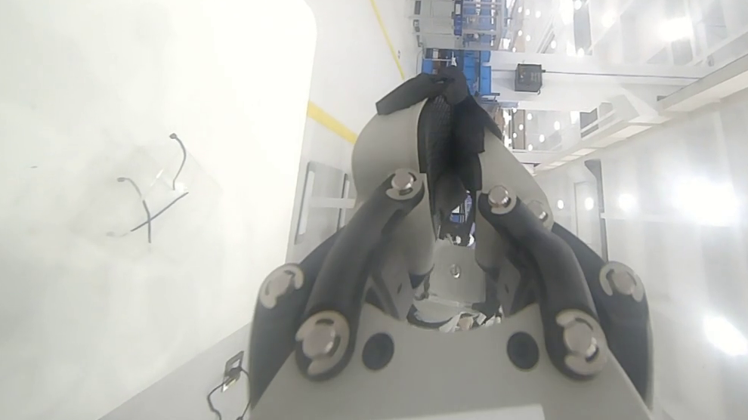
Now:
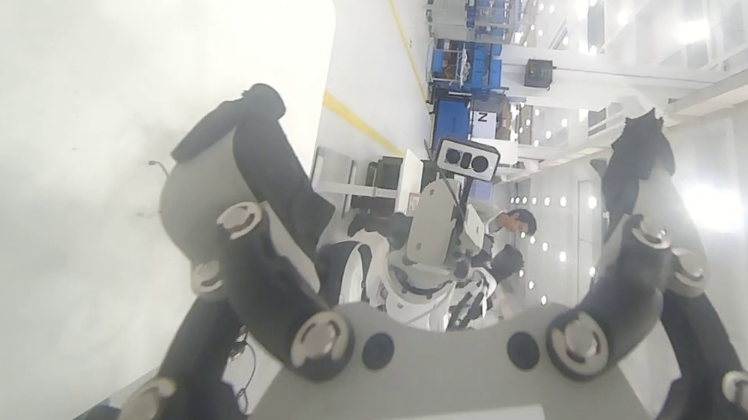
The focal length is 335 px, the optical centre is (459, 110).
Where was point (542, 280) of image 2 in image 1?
hidden
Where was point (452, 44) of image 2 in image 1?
[441, 52]
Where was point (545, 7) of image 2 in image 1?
[531, 12]
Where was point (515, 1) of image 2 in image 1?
[501, 8]
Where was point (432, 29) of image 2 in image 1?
[420, 39]
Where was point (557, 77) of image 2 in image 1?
[547, 80]
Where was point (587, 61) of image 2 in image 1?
[575, 63]
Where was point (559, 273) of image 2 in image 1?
hidden
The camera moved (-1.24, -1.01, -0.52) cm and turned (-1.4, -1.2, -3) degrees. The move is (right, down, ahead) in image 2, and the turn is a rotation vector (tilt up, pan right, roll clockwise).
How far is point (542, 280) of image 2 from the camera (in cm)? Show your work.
Match in image 1: hidden, so can't triangulate
Depth ~ 708.4 cm
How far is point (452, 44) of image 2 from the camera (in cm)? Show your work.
Match in image 1: (441, 52)
Lens distortion: small
With the camera's turn undone = (441, 52) rotated by (1.4, 1.2, 3) degrees = (451, 43)
Disparity in x = 451 - 452 = -1 px, too small to triangulate
Depth ~ 628.2 cm
